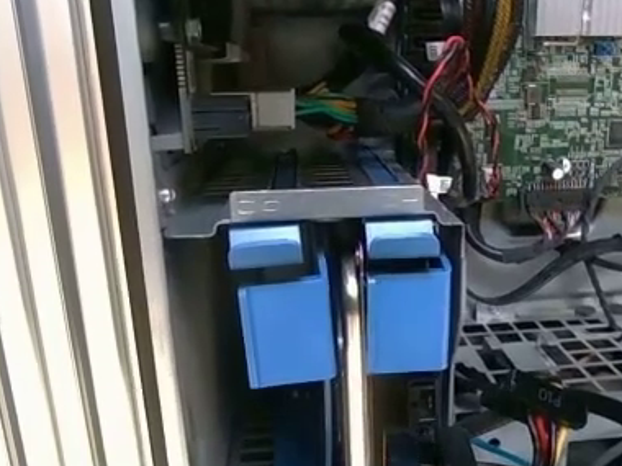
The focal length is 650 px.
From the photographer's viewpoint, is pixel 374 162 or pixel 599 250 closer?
pixel 374 162

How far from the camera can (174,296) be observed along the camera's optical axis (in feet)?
0.484

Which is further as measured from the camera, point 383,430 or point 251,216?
point 383,430

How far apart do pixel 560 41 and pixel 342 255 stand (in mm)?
175

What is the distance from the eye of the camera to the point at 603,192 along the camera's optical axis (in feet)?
0.955

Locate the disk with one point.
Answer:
(293,329)

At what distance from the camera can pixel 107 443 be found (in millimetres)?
343

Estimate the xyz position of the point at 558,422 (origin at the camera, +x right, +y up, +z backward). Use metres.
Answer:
(0.065, -0.050, -0.162)

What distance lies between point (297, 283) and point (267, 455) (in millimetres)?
122

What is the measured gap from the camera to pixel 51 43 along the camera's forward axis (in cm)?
29.6

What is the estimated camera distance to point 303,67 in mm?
280

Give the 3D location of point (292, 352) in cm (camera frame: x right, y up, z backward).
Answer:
(-0.4, -2.9, -15.8)

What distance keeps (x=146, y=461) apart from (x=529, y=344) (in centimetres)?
20.6

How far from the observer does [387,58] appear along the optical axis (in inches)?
8.15

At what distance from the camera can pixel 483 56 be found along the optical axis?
218mm

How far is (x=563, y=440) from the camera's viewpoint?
163 millimetres

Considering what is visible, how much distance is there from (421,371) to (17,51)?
0.764 feet

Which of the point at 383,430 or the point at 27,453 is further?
the point at 27,453
